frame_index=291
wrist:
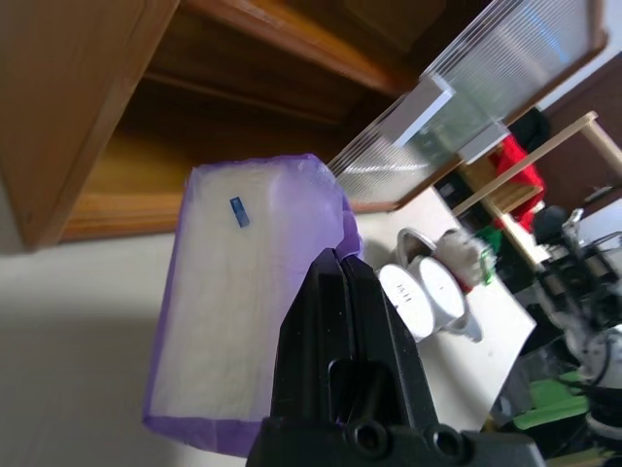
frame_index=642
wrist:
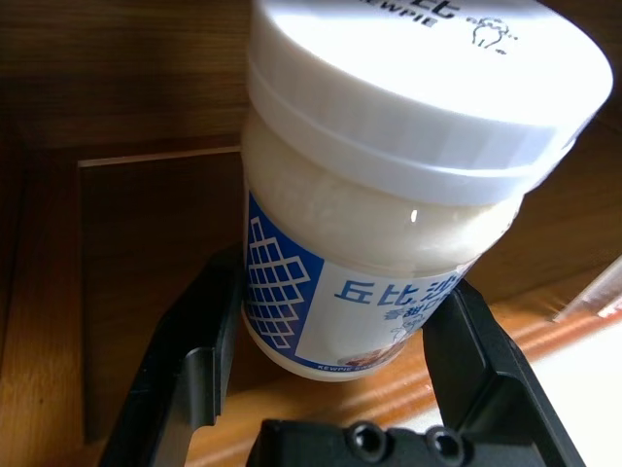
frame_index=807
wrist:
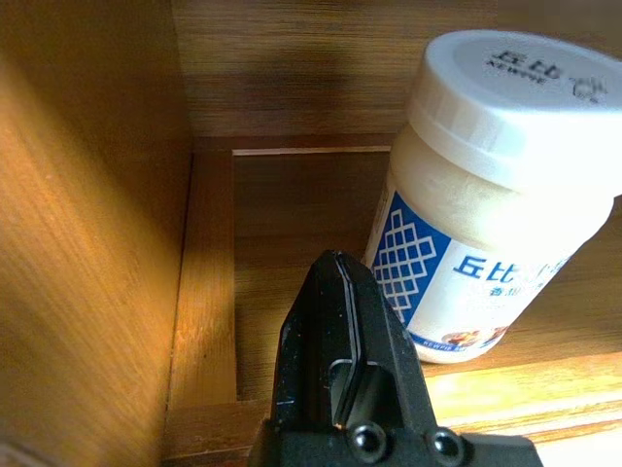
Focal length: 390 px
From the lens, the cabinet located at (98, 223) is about 3.4 inches away.
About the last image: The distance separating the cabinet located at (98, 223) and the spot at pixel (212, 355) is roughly 2.9 inches.
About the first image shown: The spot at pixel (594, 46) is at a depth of 15.1 inches.
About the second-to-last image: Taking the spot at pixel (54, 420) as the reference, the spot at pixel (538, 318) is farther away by 2.1 inches.
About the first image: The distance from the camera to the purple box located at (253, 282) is 5.6 inches.
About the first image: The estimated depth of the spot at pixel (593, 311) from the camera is 14.8 inches.
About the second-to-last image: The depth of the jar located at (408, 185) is 2.1 inches.
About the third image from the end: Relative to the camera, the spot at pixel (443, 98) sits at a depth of 11.1 inches.
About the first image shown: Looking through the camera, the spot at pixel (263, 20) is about 6.8 inches away.
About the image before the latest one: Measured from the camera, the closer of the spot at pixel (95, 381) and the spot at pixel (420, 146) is the spot at pixel (420, 146).
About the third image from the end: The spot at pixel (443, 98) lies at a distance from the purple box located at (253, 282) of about 8.7 inches.
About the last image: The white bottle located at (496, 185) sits 3.4 inches from the camera.
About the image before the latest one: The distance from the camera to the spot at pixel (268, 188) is 2.6 inches.
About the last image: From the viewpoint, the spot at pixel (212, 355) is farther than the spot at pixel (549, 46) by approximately 1.6 inches.
